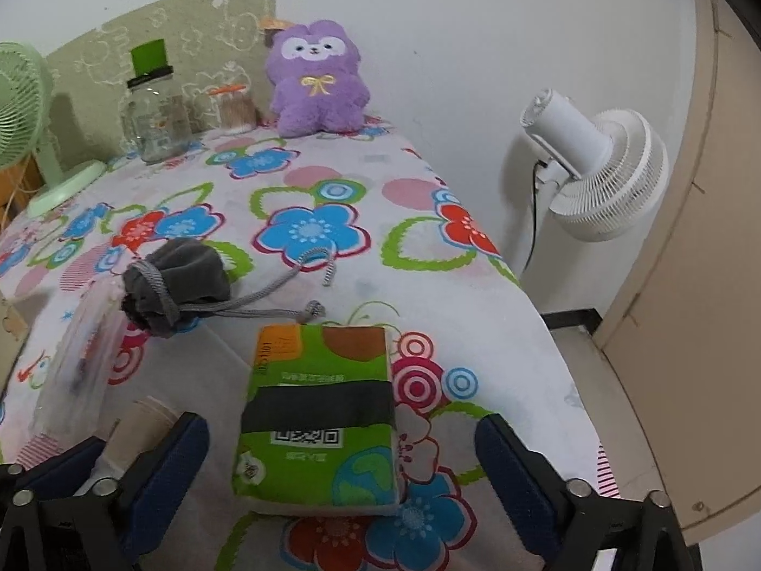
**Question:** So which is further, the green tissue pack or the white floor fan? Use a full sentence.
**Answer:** Of the green tissue pack and the white floor fan, the more distant from the viewpoint is the white floor fan.

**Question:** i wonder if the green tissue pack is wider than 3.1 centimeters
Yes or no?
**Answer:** yes

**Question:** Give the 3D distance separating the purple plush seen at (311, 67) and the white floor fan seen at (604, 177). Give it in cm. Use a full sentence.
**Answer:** A straight line from the purple plush seen at (311, 67) to the white floor fan seen at (604, 177) would be 47.5 centimeters long.

